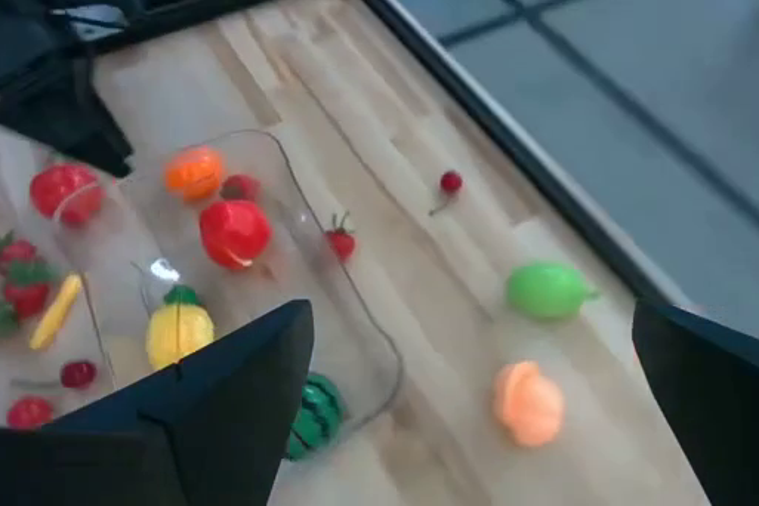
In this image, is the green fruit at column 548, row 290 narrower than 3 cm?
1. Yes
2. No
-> 2.
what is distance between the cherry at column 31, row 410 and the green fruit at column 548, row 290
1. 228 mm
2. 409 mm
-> 2.
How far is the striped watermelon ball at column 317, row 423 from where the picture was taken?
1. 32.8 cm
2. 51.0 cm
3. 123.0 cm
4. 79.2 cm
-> 1.
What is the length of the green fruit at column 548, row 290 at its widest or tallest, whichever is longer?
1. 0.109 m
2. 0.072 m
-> 2.
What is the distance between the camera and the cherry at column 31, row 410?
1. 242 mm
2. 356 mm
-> 2.
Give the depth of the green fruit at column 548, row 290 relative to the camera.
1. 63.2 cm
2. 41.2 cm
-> 2.
